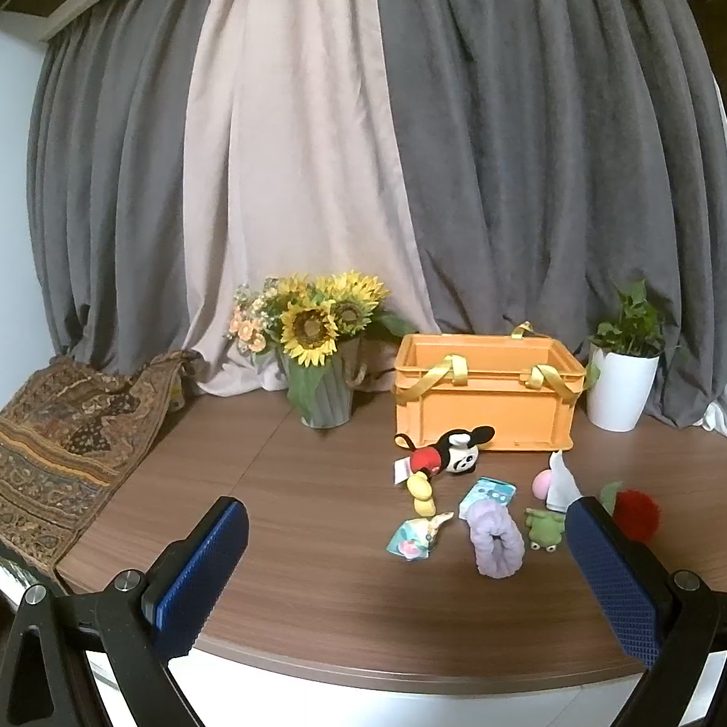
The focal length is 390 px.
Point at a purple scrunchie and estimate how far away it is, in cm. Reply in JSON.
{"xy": [496, 539], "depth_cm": 35.1}
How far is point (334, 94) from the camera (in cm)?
53.2
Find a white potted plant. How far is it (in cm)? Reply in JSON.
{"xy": [628, 346], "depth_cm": 59.6}
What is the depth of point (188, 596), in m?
0.07
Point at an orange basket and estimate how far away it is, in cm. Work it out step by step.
Location: (521, 386)
Edges: (395, 385), (581, 388)
Size in the image = √((581 - 395)² + (388 - 385)²) = 186 px
Actual size ≈ 27.6 cm
Depth = focal length × actual size / size in the image = 390 × 27.6 / 186 = 57.9 cm
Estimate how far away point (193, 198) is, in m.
0.63
